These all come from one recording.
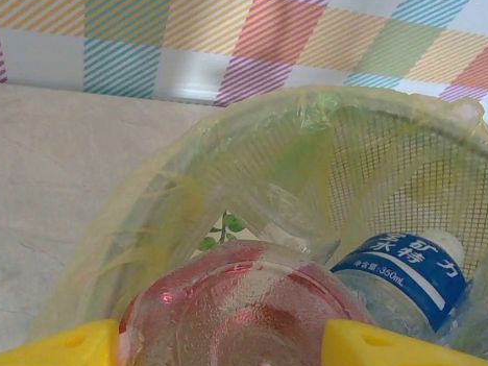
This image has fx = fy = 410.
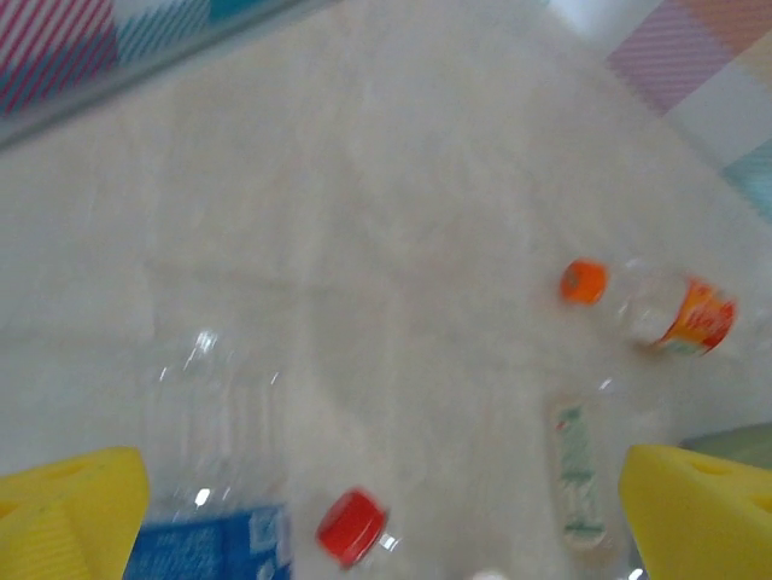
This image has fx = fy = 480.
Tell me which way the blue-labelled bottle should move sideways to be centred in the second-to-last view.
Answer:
Left
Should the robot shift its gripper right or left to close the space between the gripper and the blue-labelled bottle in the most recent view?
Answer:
Left
